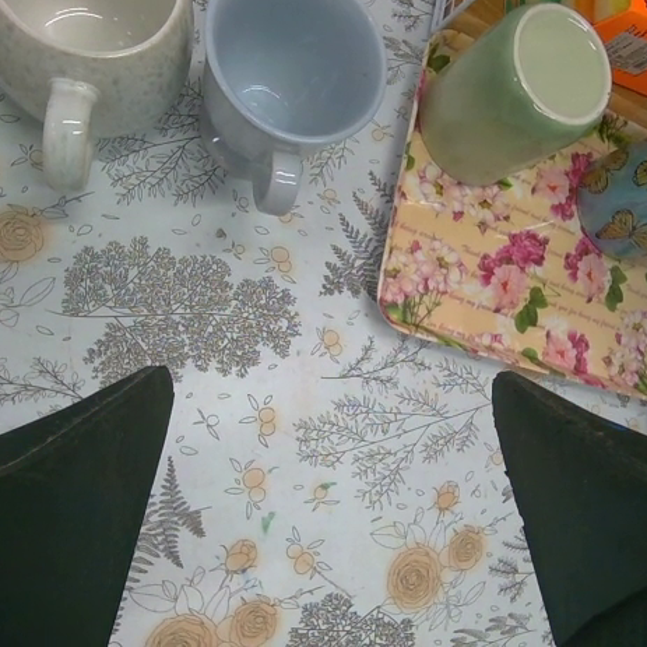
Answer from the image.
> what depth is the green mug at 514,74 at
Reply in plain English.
The green mug at 514,74 sits about 293 mm away.
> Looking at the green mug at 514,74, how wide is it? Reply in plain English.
Somewhere near 79 mm.
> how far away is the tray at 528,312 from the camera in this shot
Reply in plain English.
It's 394 mm away.
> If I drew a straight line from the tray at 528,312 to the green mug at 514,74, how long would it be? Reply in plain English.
About 168 mm apart.
